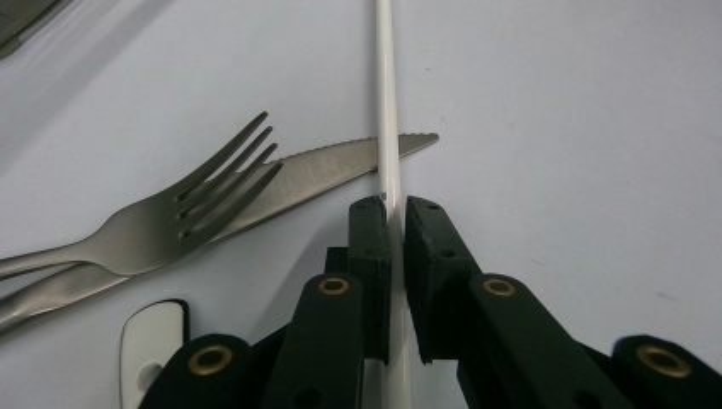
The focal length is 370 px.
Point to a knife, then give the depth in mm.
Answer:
(341, 166), 117 mm

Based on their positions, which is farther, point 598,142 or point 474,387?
point 598,142

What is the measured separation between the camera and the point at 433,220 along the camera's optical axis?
85mm

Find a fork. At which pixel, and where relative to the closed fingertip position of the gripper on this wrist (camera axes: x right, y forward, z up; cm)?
[172, 224], offset (-6.4, -0.7, 0.1)

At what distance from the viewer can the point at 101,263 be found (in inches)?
3.94

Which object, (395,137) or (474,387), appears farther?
(395,137)

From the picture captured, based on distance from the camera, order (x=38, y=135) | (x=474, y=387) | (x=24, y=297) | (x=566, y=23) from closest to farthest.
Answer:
(x=474, y=387) < (x=24, y=297) < (x=38, y=135) < (x=566, y=23)

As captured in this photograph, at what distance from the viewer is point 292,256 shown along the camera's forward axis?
107 mm

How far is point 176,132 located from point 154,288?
0.167ft

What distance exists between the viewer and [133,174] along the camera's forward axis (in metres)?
0.12

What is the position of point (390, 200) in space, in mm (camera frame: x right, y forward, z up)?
(8, 100, 1)

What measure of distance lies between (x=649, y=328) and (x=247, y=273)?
115 mm

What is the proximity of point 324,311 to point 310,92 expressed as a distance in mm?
87

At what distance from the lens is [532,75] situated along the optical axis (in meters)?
0.13

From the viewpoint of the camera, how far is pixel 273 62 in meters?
0.13

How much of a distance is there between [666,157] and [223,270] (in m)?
0.15

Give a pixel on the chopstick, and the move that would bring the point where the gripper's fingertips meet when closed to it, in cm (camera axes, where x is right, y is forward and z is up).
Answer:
(389, 111), offset (-0.1, 1.1, 3.8)

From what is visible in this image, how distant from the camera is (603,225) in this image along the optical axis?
0.11 m

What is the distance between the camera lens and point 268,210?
0.361 feet

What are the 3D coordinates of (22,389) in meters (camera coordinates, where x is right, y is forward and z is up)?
(-0.086, 0.094, -0.047)
